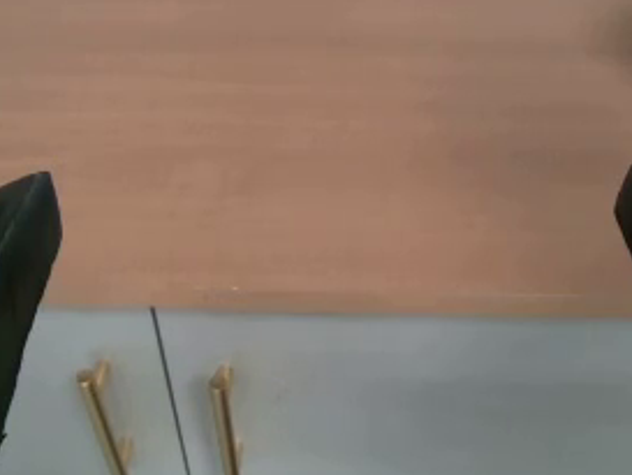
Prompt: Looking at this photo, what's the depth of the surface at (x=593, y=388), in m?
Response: About 0.498m.

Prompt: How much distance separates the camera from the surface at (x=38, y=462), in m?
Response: 0.593m, roughly.

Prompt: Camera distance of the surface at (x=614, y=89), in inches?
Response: Roughly 22.1in.

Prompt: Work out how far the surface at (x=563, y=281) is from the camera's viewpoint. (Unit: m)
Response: Maybe 0.418m.

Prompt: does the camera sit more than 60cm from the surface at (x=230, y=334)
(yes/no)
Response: no

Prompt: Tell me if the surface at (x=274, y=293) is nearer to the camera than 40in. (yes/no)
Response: yes

